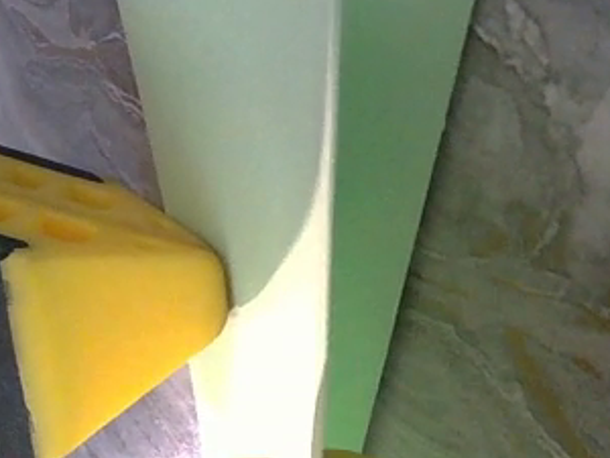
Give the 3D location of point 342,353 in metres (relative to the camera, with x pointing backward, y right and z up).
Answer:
(-0.117, 0.005, -0.018)

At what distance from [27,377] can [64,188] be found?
0.138ft

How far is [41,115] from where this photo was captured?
0.634ft

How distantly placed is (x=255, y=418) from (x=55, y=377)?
4.0 cm

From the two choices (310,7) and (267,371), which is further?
(267,371)

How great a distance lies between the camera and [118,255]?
12.4cm

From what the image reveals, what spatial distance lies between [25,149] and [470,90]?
0.504 ft

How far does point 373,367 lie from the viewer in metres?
0.12

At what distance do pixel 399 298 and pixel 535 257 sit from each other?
23 millimetres

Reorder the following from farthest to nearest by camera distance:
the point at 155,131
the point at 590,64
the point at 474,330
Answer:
the point at 155,131, the point at 474,330, the point at 590,64

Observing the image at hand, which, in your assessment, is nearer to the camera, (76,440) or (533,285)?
(533,285)

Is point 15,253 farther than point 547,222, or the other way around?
point 15,253

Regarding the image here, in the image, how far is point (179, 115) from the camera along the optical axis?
0.14m

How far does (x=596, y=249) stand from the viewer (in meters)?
0.08

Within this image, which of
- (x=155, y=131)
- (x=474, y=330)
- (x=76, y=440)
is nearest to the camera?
(x=474, y=330)

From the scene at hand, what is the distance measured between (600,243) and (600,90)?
0.051 ft

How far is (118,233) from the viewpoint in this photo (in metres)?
0.13

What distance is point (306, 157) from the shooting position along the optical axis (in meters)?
0.11

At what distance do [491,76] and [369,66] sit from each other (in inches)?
0.69

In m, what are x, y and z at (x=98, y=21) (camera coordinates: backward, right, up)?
(-0.154, -0.041, 0.041)

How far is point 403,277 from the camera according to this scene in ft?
0.34

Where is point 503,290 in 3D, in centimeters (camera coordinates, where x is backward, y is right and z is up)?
(-9.3, 2.3, -0.7)

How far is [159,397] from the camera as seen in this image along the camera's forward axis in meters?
0.19
